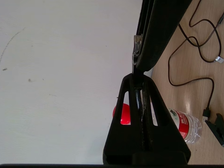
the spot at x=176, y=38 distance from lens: 455 mm
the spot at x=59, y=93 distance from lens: 361 mm
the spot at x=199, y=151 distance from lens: 302 mm
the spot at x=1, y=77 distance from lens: 315 mm
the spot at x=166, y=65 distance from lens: 460 mm
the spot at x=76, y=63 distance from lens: 384 mm
